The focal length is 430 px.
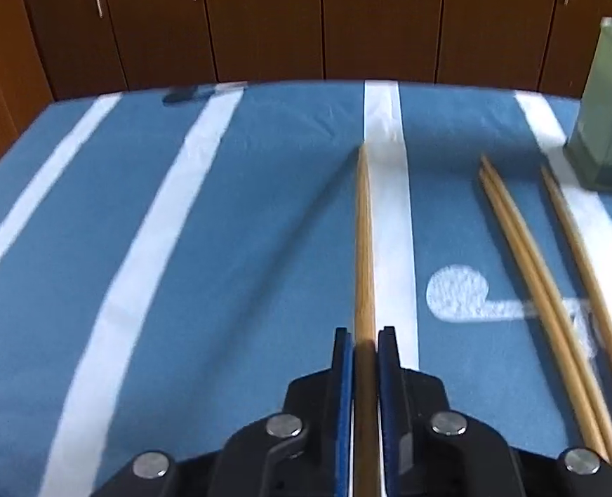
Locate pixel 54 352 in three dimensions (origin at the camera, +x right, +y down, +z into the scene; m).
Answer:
(-0.131, 0.053, 0.191)

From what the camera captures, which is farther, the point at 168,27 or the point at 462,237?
the point at 168,27

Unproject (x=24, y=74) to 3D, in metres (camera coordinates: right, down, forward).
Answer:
(-1.105, -0.637, 1.295)

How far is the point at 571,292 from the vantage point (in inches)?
7.46

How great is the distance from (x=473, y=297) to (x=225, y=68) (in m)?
1.395

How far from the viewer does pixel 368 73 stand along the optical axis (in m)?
1.342

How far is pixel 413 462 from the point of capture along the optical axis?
66 millimetres

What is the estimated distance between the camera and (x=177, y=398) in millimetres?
173

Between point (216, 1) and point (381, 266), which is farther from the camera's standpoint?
point (216, 1)

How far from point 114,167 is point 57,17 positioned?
1471mm

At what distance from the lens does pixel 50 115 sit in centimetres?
37.2

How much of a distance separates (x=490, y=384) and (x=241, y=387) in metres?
0.105

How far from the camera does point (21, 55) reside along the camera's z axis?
125.4cm

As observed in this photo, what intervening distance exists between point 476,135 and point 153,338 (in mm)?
250

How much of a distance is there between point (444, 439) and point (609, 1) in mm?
1547

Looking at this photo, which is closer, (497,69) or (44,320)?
(44,320)

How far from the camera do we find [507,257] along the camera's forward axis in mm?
210

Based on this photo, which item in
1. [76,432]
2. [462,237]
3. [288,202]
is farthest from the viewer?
[288,202]

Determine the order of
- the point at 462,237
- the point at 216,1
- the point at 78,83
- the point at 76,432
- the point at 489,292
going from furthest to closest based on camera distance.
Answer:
the point at 78,83, the point at 216,1, the point at 462,237, the point at 489,292, the point at 76,432

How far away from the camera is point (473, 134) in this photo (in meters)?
0.287

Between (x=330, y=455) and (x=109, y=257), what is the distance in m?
0.205

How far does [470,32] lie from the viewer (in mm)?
1174

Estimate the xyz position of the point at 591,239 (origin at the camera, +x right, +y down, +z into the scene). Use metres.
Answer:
(0.166, -0.005, 0.212)
